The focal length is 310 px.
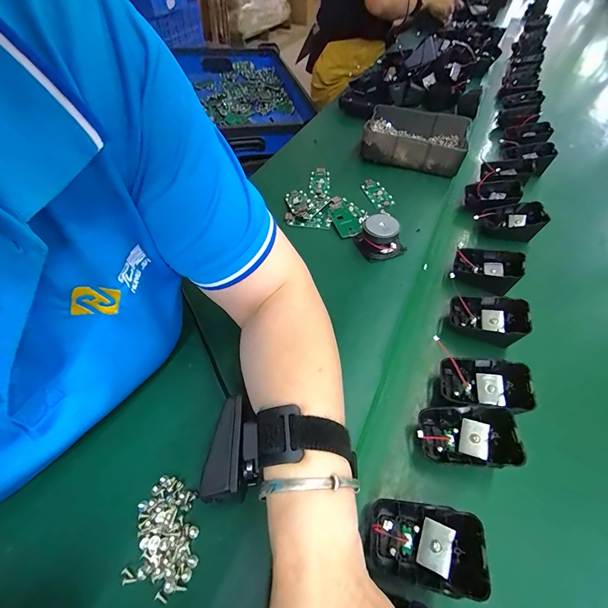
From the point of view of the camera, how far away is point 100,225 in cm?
18.0

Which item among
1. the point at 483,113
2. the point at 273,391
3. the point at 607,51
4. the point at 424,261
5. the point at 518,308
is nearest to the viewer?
the point at 273,391

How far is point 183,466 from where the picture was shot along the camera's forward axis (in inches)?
9.89

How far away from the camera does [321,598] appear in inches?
6.17

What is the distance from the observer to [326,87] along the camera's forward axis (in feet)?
3.72

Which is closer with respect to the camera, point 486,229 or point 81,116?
point 81,116

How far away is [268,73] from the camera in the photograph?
45.00 inches

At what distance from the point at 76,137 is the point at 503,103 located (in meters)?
0.83

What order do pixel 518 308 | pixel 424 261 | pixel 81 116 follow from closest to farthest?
pixel 81 116, pixel 518 308, pixel 424 261

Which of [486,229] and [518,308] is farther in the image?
[486,229]

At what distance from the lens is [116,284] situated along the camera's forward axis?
0.670ft

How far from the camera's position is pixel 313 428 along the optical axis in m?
0.20

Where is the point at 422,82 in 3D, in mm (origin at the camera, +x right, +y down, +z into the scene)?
(248, -464, 653)

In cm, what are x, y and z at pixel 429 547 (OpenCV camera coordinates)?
(8.4, 16.4, 21.0)

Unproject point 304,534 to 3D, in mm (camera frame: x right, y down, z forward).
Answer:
(0, 127, 172)

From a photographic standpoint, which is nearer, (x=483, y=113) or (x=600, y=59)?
(x=483, y=113)

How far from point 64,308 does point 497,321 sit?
36.8 centimetres

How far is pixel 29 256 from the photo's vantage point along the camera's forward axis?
0.468 feet

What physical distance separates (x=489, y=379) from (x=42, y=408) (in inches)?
13.78

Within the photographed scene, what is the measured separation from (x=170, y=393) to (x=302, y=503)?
167 millimetres

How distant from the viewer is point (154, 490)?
0.24 metres

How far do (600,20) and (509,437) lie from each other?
6.604ft

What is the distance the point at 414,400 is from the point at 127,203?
0.28 meters
